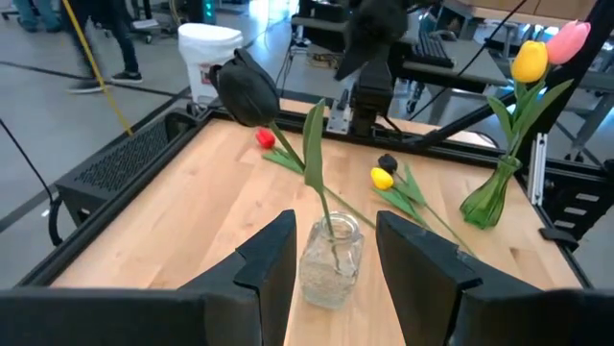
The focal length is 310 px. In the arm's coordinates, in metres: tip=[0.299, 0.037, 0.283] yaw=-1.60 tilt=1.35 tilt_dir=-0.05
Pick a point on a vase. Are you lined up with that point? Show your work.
Vase: at (329, 264)
Where the gripper would land if lowered vertically: below the picture
Gap right in the picture ≈ 0.031 m
Gap up in the picture ≈ 0.156 m
Picture right, in the arm's axes = (cos(yaw), sin(yaw)) = (cos(-1.60), sin(-1.60)) = (-0.029, -1.000)
Picture up, in the arm's axes = (-sin(yaw), cos(yaw)) = (1.000, -0.029)
Move = gap right · picture right + gap up · picture up = 0.031 · (-0.029, -1.000) + 0.156 · (1.000, -0.029) = (0.155, -0.036) m
Target = tip + move = (0.299, 0.037) + (0.155, -0.036) = (0.454, 0.001) m
Distance to move = √(0.155² + (-0.036)²) = 0.159 m
Lined up (within 0.02 m)? 0.159 ≥ 0.02, so no
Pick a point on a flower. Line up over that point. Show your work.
Flower: at (563, 46)
Where the gripper would land if lowered vertically: below the picture
Gap right in the picture ≈ 0.279 m
Gap up in the picture ≈ 0.297 m
Picture right, in the arm's axes = (cos(yaw), sin(yaw)) = (cos(-1.60), sin(-1.60)) = (-0.029, -1.000)
Picture up, in the arm's axes = (-sin(yaw), cos(yaw)) = (1.000, -0.029)
Move = gap right · picture right + gap up · picture up = 0.279 · (-0.029, -1.000) + 0.297 · (1.000, -0.029) = (0.289, -0.288) m
Target = tip + move = (0.299, 0.037) + (0.289, -0.288) = (0.588, -0.251) m
Distance to move = √(0.289² + (-0.288)²) = 0.408 m
Already lined up (within 0.02 m)? 0.408 ≥ 0.02, so no
